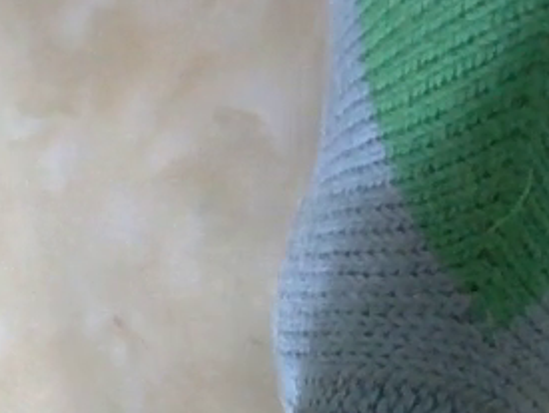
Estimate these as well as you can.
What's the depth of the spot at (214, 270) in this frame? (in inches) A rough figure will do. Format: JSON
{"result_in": 5}
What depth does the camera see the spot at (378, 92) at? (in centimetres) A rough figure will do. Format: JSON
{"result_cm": 8}
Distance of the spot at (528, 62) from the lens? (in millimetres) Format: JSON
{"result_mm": 67}
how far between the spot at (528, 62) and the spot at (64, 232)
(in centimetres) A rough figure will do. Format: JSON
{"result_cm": 8}
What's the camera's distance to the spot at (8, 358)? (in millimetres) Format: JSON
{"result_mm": 119}
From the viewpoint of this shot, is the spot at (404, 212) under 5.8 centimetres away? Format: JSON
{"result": false}
